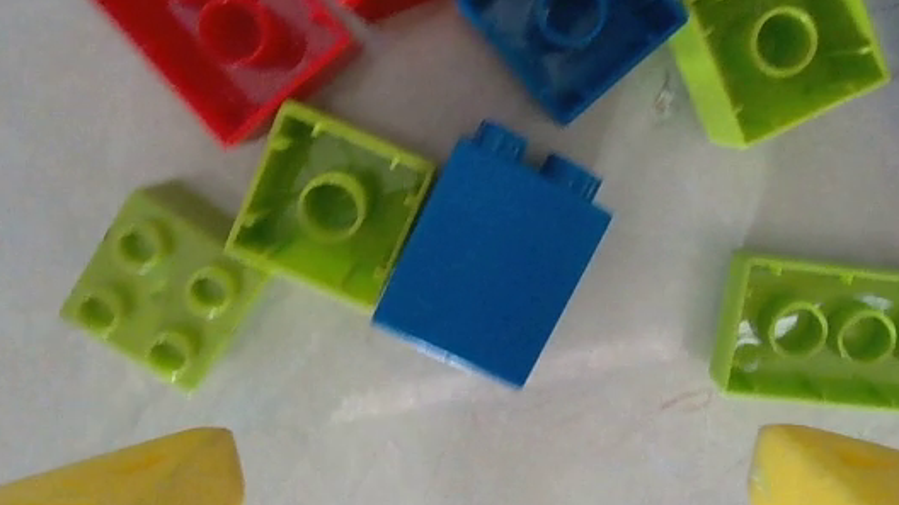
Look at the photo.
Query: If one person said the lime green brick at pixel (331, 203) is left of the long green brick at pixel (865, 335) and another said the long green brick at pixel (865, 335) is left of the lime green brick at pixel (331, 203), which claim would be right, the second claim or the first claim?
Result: the first claim
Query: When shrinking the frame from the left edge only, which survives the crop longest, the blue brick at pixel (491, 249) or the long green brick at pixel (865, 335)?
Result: the long green brick
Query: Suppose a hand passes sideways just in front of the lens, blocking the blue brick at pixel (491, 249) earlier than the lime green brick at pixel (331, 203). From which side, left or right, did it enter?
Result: right
